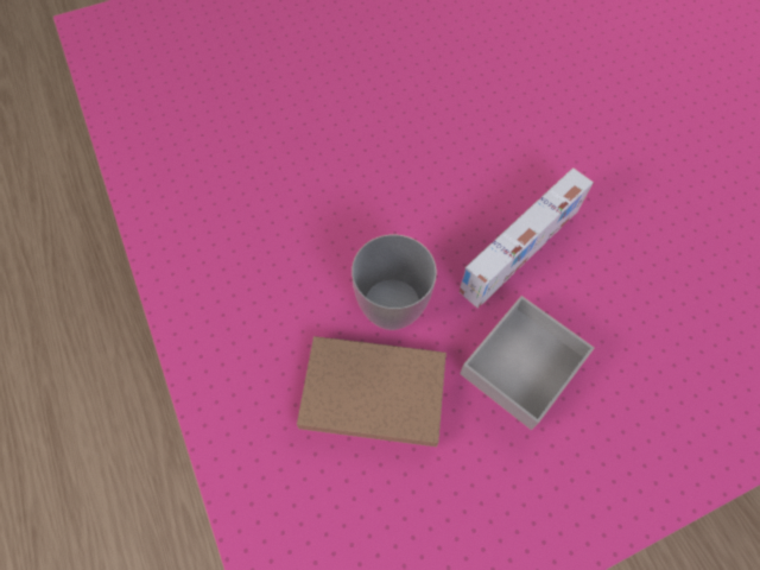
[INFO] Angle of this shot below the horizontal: 63°
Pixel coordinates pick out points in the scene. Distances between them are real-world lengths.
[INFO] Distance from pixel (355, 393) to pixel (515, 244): 8.6 inches
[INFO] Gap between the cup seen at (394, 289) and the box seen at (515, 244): 1.4 inches
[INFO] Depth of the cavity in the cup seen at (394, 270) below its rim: 2.9 inches
